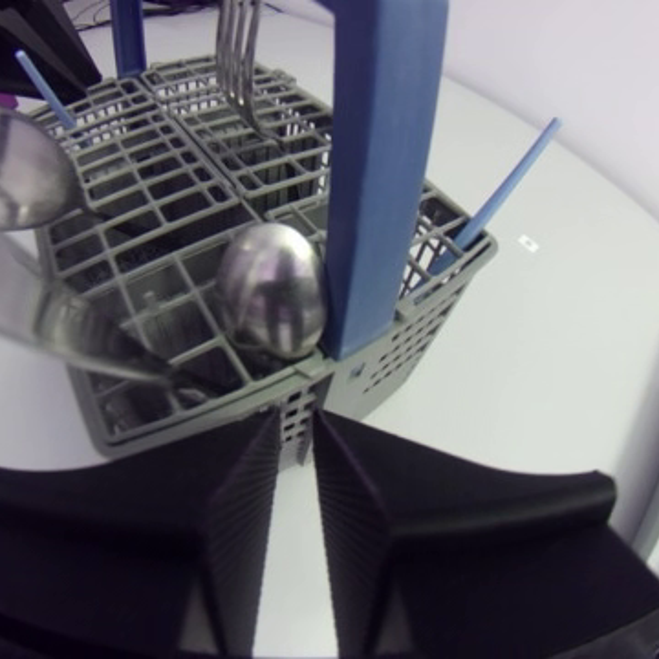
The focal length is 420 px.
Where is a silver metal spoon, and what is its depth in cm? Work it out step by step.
Position in the image: (273, 291)
Endpoints: (263, 224), (277, 357)
Size in pixels = sqrt((277 - 263)^2 + (357 - 224)^2) = 134 px
True size ≈ 3.3 cm
Distance from the camera = focal length * true size / size in pixels = 420 * 3.3 / 134 = 10.3 cm
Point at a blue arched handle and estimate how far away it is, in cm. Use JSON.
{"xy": [385, 165], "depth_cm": 7.5}
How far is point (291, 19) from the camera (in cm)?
68.1
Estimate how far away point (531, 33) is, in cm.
41.2
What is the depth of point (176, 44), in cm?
56.5
